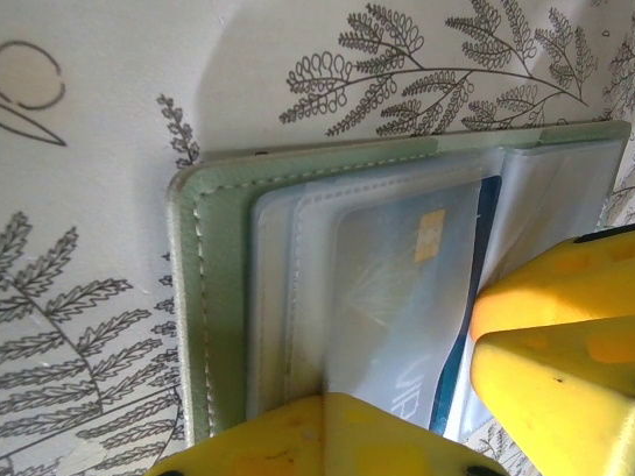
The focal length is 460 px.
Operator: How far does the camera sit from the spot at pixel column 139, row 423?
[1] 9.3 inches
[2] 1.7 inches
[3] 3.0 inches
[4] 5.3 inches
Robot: 3
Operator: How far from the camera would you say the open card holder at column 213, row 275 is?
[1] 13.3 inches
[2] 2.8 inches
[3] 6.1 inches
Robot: 2
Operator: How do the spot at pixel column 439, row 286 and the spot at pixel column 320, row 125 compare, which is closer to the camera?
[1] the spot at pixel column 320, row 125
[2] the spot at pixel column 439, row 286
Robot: 1
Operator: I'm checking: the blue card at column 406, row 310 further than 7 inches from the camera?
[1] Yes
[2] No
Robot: 2
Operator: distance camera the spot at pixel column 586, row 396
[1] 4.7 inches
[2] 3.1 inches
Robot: 2
